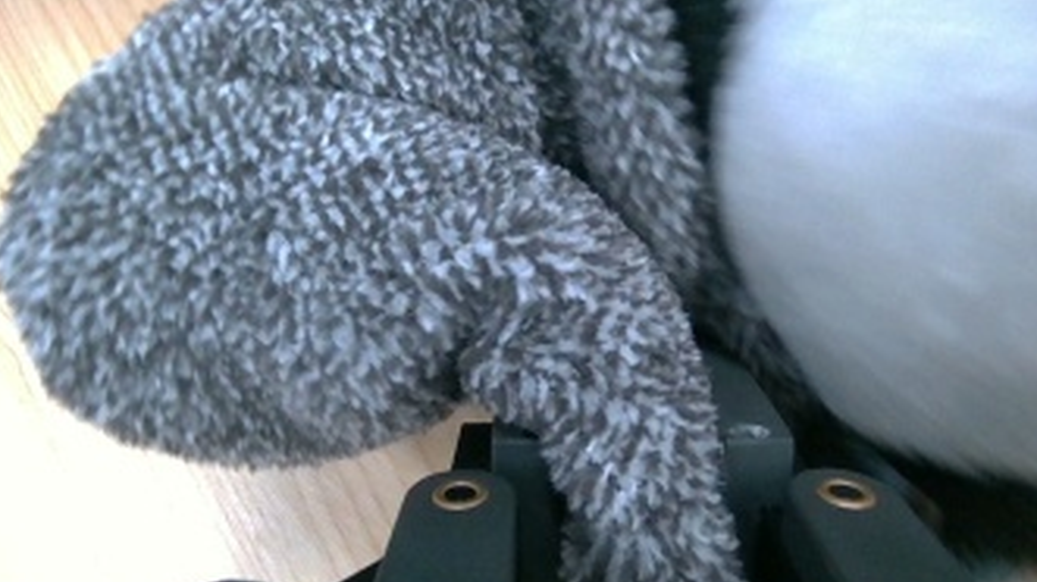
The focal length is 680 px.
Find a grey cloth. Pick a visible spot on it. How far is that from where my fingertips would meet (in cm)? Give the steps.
Where the fingertips would meet: at (609, 399), depth ≈ 11.2 cm
Grey cloth: at (355, 223), depth ≈ 8.0 cm
Ahead = object depth - fingertip depth = 8.0 - 11.2 = -3.2 cm
Right of the fingertips ≈ -3.2 cm
Down from the fingertips ≈ -2.3 cm
Straight-line distance = √(ahead² + right² + down²) = √((-3.2)² + (-3.2)² + (-2.3)²) = 5.1 cm
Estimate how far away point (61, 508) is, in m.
0.139
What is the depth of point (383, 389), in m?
0.087
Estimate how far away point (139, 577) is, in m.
0.134
